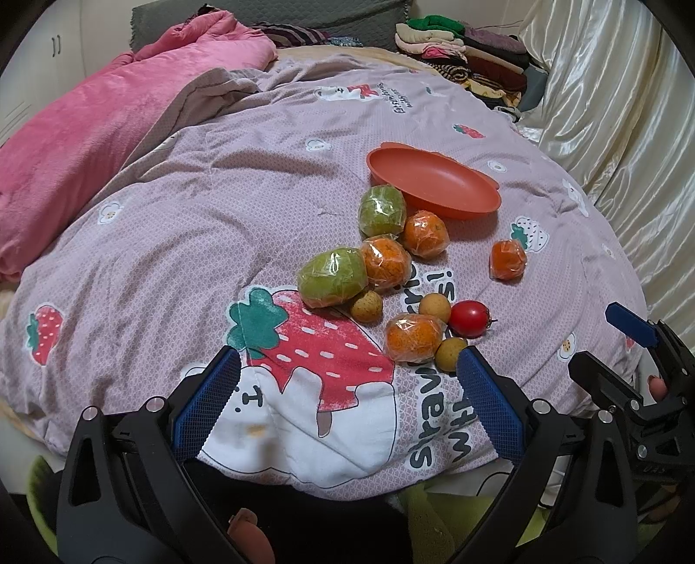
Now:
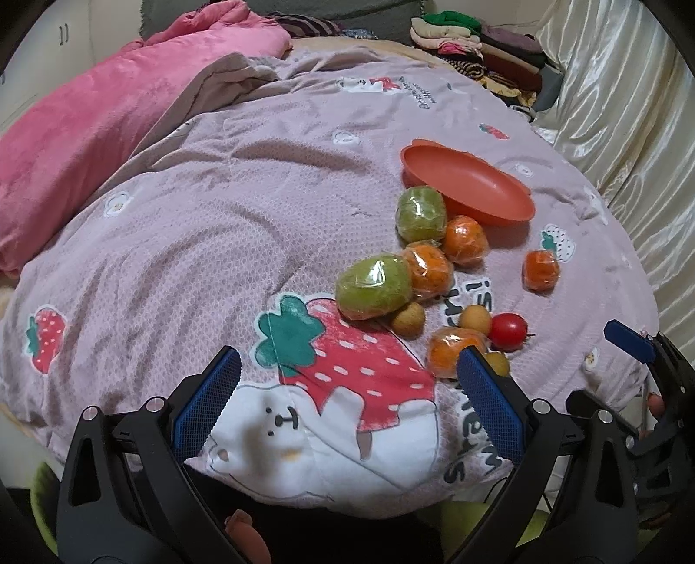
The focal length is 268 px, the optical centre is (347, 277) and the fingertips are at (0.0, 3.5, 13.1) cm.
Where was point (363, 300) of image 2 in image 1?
[320, 288]
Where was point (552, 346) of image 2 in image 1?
[520, 333]
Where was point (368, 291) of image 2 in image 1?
[323, 280]
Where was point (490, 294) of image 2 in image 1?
[452, 284]
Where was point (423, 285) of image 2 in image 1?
[380, 275]
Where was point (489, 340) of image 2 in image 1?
[446, 325]
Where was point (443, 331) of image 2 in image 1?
[399, 317]
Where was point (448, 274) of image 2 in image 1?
[404, 264]
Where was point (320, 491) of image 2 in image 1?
[284, 467]
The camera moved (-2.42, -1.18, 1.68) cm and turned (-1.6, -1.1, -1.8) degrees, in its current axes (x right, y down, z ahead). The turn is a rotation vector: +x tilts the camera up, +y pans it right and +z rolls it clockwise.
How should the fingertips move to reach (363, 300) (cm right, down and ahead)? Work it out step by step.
Same point in image 1: (320, 288)
Lens distortion: small
Corrected for the turn = (320, 288) rotated by (1.6, 1.1, 1.8) degrees = (325, 280)
Parallax in x = 325 - 363 = -38 px
Pixels from centre = 325 - 347 = -22 px
Depth = (focal length × move right - pixels from centre × move ahead) / parallax = (268 × (-2.42) - (-22) × 1.68) / (-38) = (-648.56 - (-36.96)) / (-38) = -611.6 / (-38) = 16.1 cm
Right of the camera = (x - centre x) × depth / focal length = (363 - 347) × 16.1 / 268 = 1.0 cm
Down from the camera = (y - centre y) × depth / focal length = (300 - 277) × 16.1 / 268 = 1.4 cm
Offset = (right, down, depth) - fingertips = (1.0, 1.4, 16.1) - (0.0, 3.5, 13.1) = (1.0, -2.1, 3.0) cm
Between the fingers? no
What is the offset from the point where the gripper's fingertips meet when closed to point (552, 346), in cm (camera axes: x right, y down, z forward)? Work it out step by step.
Same point in image 1: (520, 333)
Lens distortion: too large to triangulate
Depth by eye ≈ 17.5 cm
Right of the camera ≈ 17.6 cm
Down from the camera ≈ 5.9 cm
Offset = (right, down, depth) - fingertips = (17.6, 5.9, 17.5) - (0.0, 3.5, 13.1) = (17.6, 2.4, 4.4) cm
Between the fingers? no
